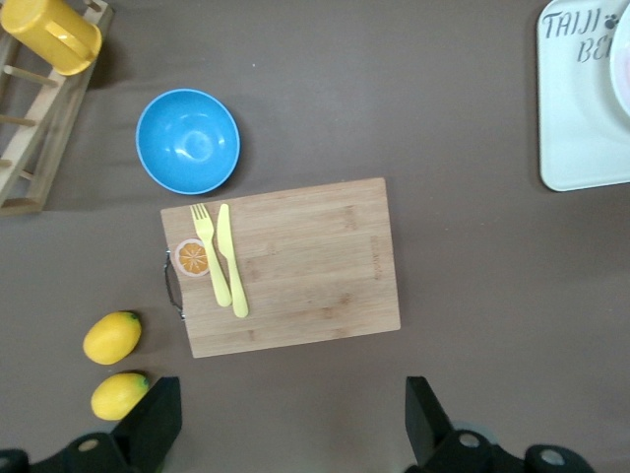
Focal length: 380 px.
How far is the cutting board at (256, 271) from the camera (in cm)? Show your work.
Real size ≈ 32.2 cm
Edge pixels: (179, 282), (392, 253)
Size in the image = √((392 − 179)² + (282 − 253)²) = 215 px
Distance = focal length × real size / size in the image = 380 × 32.2 / 215 = 56.9 cm
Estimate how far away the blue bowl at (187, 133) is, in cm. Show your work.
Real size ≈ 13.5 cm
Edge pixels: (188, 89), (188, 193)
Size in the image = 193 − 89 = 104 px
Distance = focal length × real size / size in the image = 380 × 13.5 / 104 = 49.3 cm
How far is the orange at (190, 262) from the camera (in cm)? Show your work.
Real size ≈ 5.4 cm
Edge pixels: (187, 240), (193, 276)
Size in the image = √((193 − 187)² + (276 − 240)²) = 36 px
Distance = focal length × real size / size in the image = 380 × 5.4 / 36 = 57.0 cm
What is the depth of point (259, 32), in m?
0.523
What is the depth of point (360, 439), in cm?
64.2
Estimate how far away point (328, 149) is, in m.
0.555
